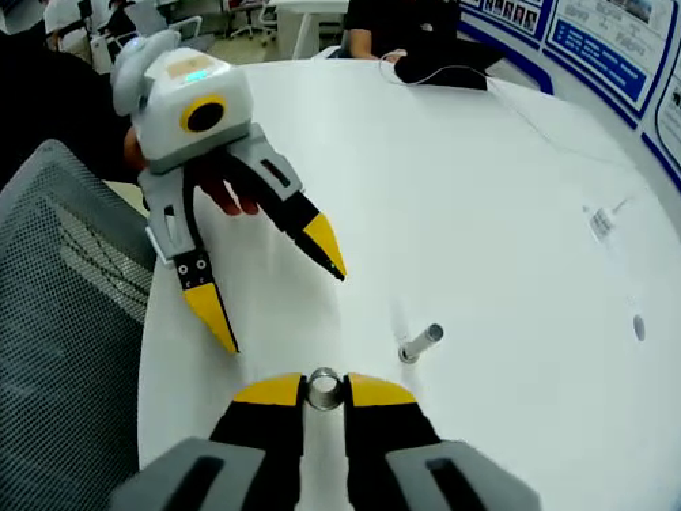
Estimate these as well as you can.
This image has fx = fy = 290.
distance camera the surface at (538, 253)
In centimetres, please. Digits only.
27.9

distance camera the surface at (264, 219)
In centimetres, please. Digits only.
27.7

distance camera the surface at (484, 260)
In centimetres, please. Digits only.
26.8

